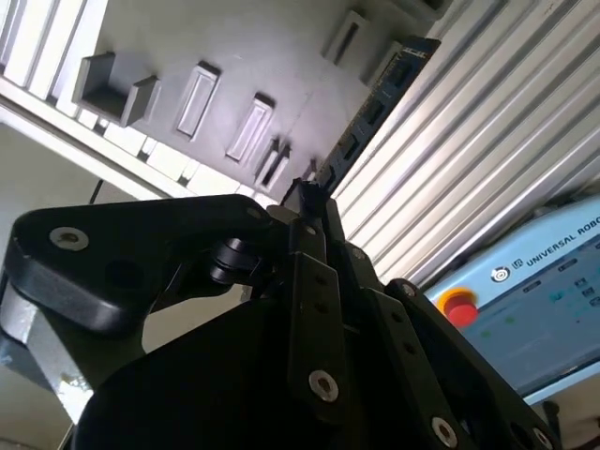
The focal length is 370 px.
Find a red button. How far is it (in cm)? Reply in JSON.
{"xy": [461, 313], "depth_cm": 34.5}
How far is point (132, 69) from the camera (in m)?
0.280
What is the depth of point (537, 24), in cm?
27.2
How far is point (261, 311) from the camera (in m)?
0.084
